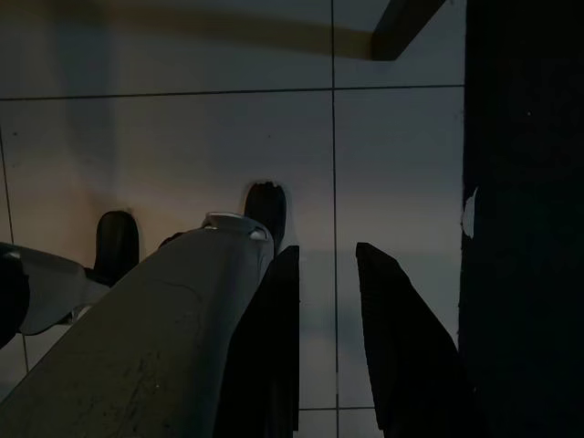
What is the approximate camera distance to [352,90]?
609 millimetres

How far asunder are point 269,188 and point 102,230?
286 mm

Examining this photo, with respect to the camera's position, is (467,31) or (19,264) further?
(467,31)

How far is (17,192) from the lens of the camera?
63.3cm

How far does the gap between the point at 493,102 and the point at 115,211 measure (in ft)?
2.16

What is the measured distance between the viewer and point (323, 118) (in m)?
0.61

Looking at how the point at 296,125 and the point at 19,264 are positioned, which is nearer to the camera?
the point at 19,264

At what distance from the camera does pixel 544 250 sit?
61.9cm

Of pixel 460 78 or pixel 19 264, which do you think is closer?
pixel 19 264

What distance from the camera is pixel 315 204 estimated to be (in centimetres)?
62.5

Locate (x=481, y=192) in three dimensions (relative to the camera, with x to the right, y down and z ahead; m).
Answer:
(0.317, -0.036, 0.617)

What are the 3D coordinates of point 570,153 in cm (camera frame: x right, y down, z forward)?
(45.9, -10.0, 60.7)

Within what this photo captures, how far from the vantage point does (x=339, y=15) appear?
601 mm

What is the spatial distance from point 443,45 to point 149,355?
0.65m

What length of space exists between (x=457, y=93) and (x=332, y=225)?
29.9 cm

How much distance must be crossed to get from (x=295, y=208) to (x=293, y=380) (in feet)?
1.82

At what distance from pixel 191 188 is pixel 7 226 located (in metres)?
0.33

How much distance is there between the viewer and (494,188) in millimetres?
615

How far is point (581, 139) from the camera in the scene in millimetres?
604

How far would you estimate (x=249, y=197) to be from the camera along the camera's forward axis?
0.61 meters

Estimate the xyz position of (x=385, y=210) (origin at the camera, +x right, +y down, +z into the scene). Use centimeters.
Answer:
(15.7, -0.7, 62.3)
